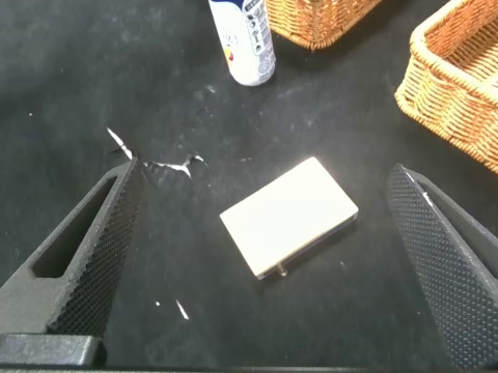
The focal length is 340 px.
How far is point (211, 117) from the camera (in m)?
0.362
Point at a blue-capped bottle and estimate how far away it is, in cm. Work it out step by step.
Pixel: (249, 41)
Opposite edges: (222, 44), (270, 35)
Apparent size = sqrt((270 - 222)**2 + (44 - 35)**2) = 49 px
Actual size ~ 4.7 cm
Distance from the camera = focal length * actual size / apparent size = 340 * 4.7 / 49 = 32.6 cm
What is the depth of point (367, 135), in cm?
31.0
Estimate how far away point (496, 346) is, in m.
0.077
